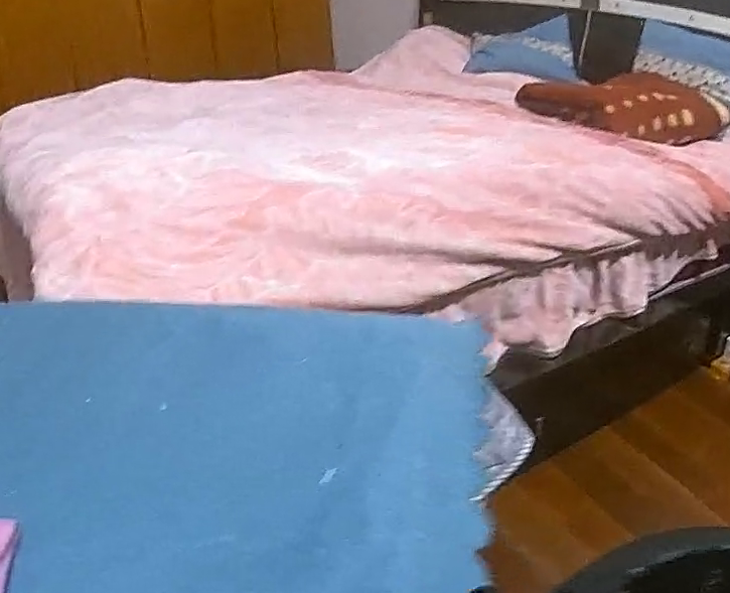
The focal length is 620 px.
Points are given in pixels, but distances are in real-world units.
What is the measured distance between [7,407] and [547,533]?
85.2cm

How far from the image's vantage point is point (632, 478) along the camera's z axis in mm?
1061

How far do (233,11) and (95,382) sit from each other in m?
3.24

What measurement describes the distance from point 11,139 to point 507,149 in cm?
108.8

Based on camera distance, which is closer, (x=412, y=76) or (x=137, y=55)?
(x=412, y=76)

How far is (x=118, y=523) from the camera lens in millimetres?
278

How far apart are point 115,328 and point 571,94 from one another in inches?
55.85

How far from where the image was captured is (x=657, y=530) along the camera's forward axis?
3.102ft

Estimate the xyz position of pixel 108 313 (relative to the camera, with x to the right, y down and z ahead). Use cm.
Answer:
(-21.5, 1.0, 49.0)

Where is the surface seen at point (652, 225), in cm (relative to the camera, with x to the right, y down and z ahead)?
(53.0, -15.1, 104.1)

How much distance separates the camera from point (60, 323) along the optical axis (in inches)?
18.78

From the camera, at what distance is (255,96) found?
1649mm

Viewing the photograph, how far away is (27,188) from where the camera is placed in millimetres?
765

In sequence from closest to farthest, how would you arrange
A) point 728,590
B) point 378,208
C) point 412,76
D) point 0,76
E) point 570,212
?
point 728,590 → point 378,208 → point 570,212 → point 412,76 → point 0,76

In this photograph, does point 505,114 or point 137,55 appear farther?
point 137,55

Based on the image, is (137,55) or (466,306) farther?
(137,55)

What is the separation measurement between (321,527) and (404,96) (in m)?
1.56

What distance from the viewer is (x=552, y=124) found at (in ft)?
4.58

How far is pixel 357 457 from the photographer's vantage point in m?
0.34

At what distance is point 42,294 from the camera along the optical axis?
0.59 m

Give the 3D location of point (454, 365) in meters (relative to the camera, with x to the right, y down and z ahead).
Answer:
(0.063, 0.046, 0.430)

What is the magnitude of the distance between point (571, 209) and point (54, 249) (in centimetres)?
73.8

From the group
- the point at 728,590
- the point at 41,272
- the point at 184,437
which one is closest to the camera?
the point at 728,590
